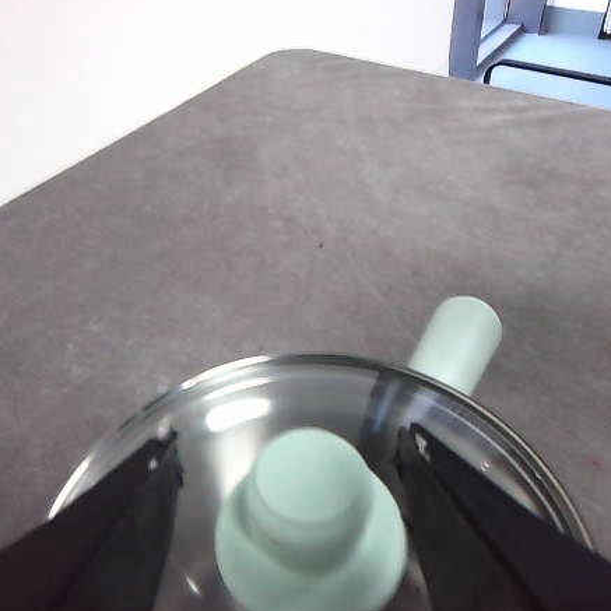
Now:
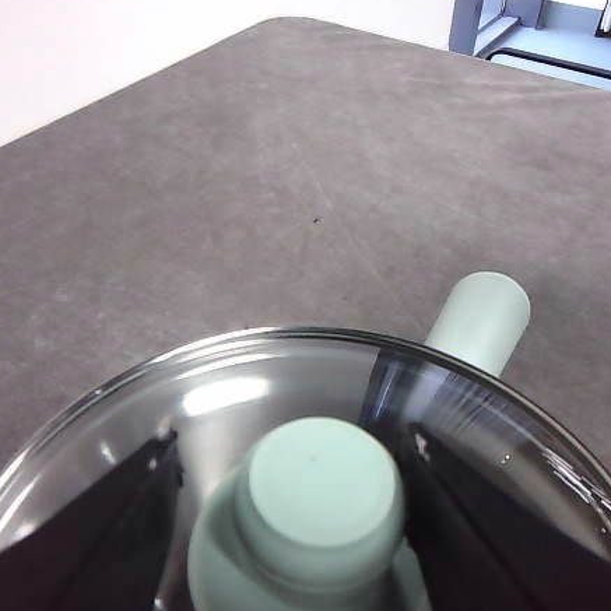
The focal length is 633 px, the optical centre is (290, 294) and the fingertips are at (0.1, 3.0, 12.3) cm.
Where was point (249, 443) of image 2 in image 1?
[258, 451]
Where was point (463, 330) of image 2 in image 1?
[441, 351]
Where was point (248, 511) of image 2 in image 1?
[255, 500]
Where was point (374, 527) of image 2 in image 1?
[349, 507]
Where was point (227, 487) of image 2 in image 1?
[241, 484]
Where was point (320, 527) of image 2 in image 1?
[310, 509]
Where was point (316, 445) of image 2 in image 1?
[305, 449]
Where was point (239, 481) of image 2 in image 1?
[249, 479]
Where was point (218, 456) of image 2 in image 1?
[238, 462]
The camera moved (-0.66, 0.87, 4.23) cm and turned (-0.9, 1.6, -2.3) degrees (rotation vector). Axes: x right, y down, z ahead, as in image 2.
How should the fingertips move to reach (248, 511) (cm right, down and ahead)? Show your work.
Same point in image 1: (255, 500)
Lens distortion: small
Corrected for the turn = (255, 500) rotated by (0.9, -1.6, 2.3) degrees = (229, 488)
Parallax in y = 488 - 511 = -23 px
Pixels from centre = 488 - 294 = 194 px
Depth = (focal length × move down - pixels from centre × move ahead) / parallax = (633 × 0.87 - 194 × 4.23) / (-23) = (550.71 - 820.62) / (-23) = -269.91 / (-23) = 11.7 cm
Right of the camera = (x - centre x) × depth / focal length = (248 - 290) × 11.7 / 633 = -0.8 cm
Down from the camera = (y - centre y) × depth / focal length = (511 - 294) × 11.7 / 633 = 4.0 cm
From the fingertips = (right, down, depth) - fingertips = (-0.8, 4.0, 11.7) - (0.1, 3.0, 12.3) = (-0.9, 1.0, -0.6) cm
Between the fingers? yes
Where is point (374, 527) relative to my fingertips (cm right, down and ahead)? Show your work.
Same point in image 1: (349, 507)
Lens distortion: small
Corrected for the turn = (349, 507) rotated by (0.9, -1.6, 2.3) degrees = (323, 497)
Parallax in x = 323 - 374 = -51 px
Pixels from centre = 323 - 290 = 33 px
Depth = (focal length × move right - pixels from centre × move ahead) / parallax = (633 × (-0.66) - 33 × 4.23) / (-51) = (-417.78 - 139.59) / (-51) = -557.37 / (-51) = 10.9 cm
Right of the camera = (x - centre x) × depth / focal length = (374 - 290) × 10.9 / 633 = 1.4 cm
Down from the camera = (y - centre y) × depth / focal length = (527 - 294) × 10.9 / 633 = 4.0 cm
From the fingertips = (right, down, depth) - fingertips = (1.4, 4.0, 10.9) - (0.1, 3.0, 12.3) = (1.3, 1.0, -1.4) cm
Between the fingers? yes
